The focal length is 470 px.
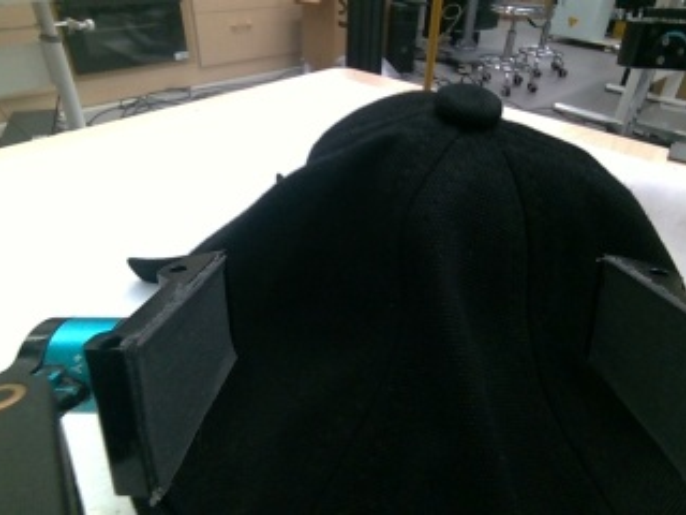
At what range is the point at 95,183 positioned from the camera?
32.5cm

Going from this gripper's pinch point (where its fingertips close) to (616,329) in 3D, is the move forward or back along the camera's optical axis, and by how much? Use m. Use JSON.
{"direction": "back", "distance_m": 0.024}

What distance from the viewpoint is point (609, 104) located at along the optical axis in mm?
2536

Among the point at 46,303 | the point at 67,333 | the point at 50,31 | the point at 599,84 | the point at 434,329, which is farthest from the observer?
the point at 599,84

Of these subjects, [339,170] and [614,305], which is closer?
[614,305]

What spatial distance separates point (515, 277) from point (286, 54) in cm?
326.6

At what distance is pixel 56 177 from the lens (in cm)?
33.1

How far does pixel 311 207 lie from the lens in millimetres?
124

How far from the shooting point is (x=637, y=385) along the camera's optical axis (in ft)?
0.270

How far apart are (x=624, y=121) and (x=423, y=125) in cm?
238.6

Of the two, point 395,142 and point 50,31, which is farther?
point 50,31

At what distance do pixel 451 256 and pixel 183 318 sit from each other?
62 mm

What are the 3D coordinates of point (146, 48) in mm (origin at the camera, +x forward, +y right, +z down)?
(2509, -1039, -1111)

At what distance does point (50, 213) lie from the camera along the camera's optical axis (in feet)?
0.957

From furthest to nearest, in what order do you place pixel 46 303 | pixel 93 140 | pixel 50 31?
pixel 50 31 > pixel 93 140 > pixel 46 303

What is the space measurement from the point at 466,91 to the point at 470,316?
0.060 metres

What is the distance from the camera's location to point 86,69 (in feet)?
7.745

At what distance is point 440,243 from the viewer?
11.0 cm

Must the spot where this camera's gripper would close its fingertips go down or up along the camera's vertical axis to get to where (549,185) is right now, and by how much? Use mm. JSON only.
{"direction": "up", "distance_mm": 26}

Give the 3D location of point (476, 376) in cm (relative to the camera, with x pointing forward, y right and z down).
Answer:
(10.7, 3.1, 2.8)

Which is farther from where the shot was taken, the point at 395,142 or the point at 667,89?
the point at 667,89

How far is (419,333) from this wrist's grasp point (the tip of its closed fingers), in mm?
12

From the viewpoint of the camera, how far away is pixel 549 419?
113mm

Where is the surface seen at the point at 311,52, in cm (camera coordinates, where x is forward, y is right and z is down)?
(289.3, -19.0, -127.0)

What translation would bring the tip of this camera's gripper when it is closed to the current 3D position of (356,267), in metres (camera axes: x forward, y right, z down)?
(0.008, -0.011, -0.005)

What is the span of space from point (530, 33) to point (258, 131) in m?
3.734

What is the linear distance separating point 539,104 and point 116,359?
2864 millimetres
